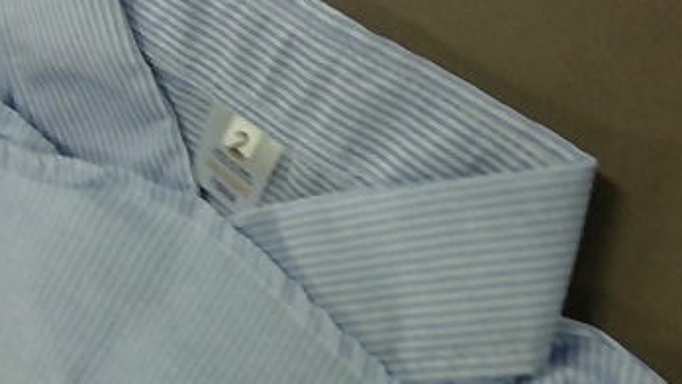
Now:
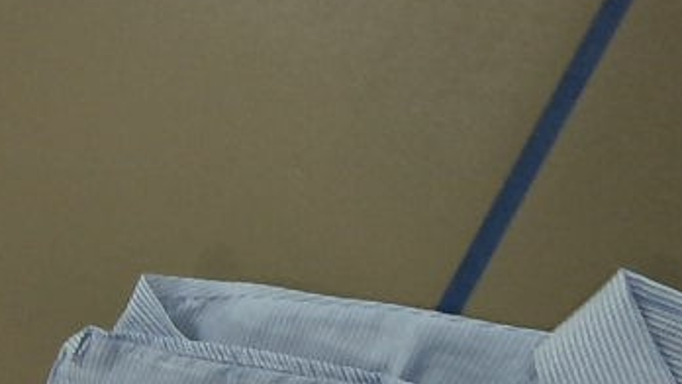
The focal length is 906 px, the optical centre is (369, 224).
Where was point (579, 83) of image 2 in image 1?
out of view
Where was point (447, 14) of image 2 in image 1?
out of view
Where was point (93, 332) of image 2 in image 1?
out of view
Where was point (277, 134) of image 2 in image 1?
out of view
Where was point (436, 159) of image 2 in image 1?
out of view
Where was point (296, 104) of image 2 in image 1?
out of view
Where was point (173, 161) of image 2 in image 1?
out of view
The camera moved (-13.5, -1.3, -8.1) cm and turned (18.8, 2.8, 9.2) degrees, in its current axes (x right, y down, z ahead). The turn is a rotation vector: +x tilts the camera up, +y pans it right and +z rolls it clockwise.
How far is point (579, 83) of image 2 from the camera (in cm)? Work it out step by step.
Match in image 1: out of view, so can't triangulate
Depth ~ 34.5 cm
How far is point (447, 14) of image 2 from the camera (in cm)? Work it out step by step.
Match in image 1: out of view, so can't triangulate
Depth ~ 37.3 cm
